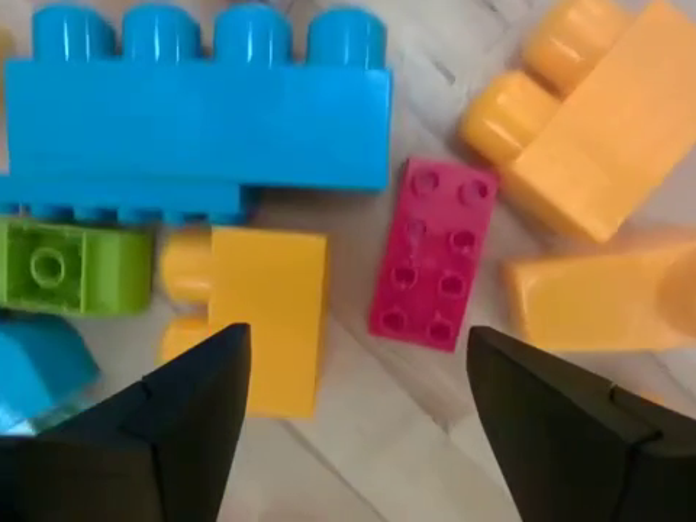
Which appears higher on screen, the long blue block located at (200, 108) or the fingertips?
The long blue block located at (200, 108)
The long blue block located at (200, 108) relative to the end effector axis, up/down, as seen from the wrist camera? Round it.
Up by 2 inches
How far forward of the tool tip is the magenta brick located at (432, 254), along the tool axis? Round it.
About 2 inches
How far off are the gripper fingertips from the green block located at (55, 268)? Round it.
About 5 inches
